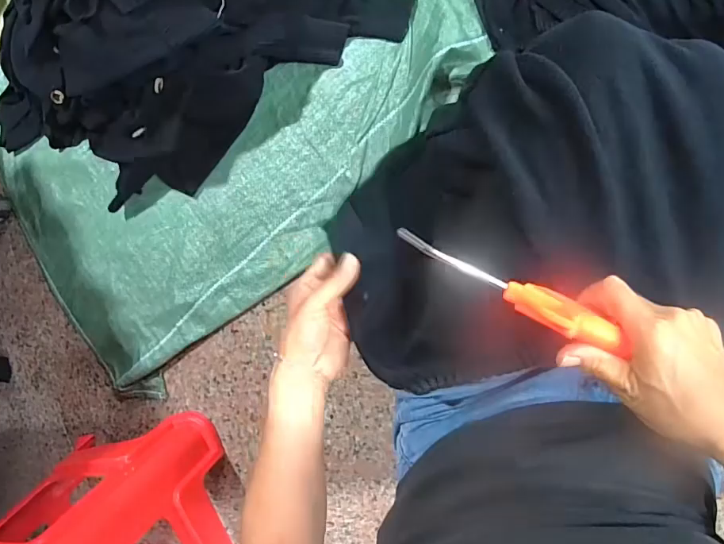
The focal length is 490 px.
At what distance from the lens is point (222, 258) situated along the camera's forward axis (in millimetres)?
820

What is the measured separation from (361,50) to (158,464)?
29.74 inches

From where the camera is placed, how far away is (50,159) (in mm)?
863

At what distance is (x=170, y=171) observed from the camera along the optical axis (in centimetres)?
78.7

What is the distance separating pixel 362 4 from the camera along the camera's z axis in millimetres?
726

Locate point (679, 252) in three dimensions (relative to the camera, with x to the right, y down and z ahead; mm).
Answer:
(257, -20, 336)

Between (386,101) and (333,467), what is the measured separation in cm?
62.2

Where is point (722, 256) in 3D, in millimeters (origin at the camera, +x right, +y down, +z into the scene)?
(303, -19, 332)

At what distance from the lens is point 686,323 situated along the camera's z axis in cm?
25.6

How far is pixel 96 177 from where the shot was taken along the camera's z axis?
0.85 m

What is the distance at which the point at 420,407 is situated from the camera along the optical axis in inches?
16.57

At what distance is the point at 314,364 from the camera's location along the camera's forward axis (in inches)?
17.35

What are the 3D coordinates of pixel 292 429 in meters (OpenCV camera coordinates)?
(-0.063, 0.137, 0.412)

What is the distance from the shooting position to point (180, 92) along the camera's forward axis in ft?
2.18

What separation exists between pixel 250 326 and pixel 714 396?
28.25 inches
